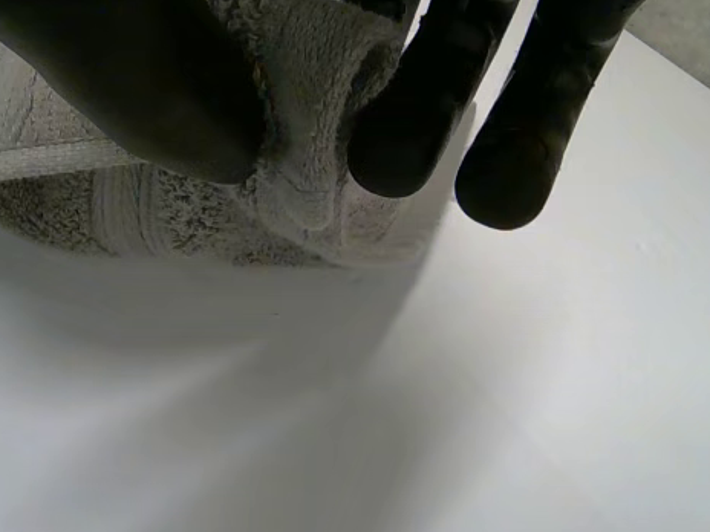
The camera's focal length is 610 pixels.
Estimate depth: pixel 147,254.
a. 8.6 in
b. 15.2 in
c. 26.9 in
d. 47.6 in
a
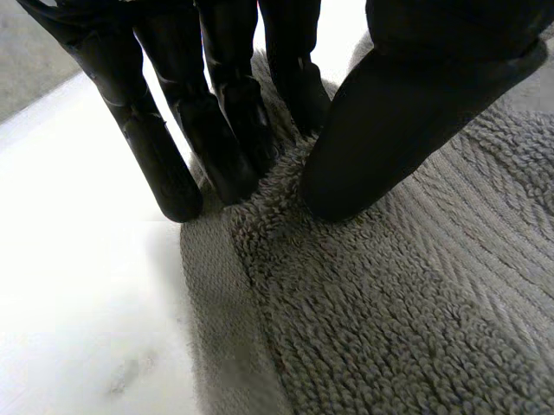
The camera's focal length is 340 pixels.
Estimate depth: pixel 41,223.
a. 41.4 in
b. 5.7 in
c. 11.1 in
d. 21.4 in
c
